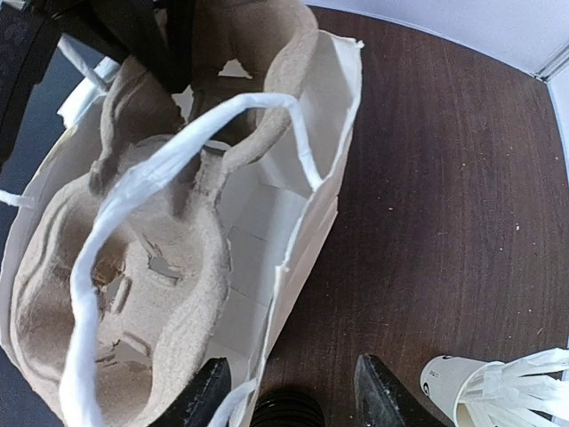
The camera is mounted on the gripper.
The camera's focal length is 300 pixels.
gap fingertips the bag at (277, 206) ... 0.285 m.
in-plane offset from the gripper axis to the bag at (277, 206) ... 0.016 m left / 0.056 m down.
